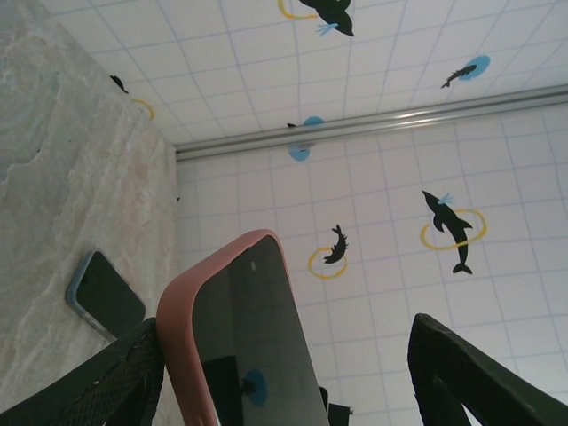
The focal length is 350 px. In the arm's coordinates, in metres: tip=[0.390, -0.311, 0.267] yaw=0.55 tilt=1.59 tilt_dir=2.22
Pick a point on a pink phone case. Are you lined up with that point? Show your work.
Pink phone case: at (174, 314)
Going straight down, the gripper lands at: (222, 342)
Gap right in the image ≈ -0.016 m
Gap up in the image ≈ -0.007 m, ignoring height (the point only appears above the landing spot because of the viewpoint)
Image right, in the arm's axes = (cos(yaw), sin(yaw)) = (cos(0.55), sin(0.55)) = (0.853, 0.523)
Image up, in the arm's axes = (-sin(yaw), cos(yaw)) = (-0.523, 0.853)
Move = gap right × image right + gap up × image up = -0.016 × (0.853, 0.523) + (-0.007) × (-0.523, 0.853) = (-0.010, -0.014) m
New position = tip + move = (0.390, -0.311) + (-0.010, -0.014) = (0.380, -0.325) m
Distance to move = √((-0.010)² + (-0.014)²) = 0.017 m
Lined up (within 0.02 m)? 0.017 < 0.02, so yes
